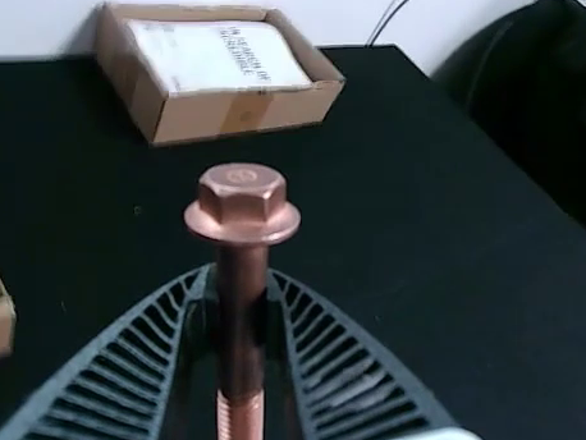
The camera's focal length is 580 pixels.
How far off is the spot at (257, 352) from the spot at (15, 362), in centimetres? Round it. 27 centimeters
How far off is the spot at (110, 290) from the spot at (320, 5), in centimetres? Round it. 47 centimeters
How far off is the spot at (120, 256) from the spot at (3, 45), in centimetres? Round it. 26 centimeters
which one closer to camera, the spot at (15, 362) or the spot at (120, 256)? The spot at (15, 362)
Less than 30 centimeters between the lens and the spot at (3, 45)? No
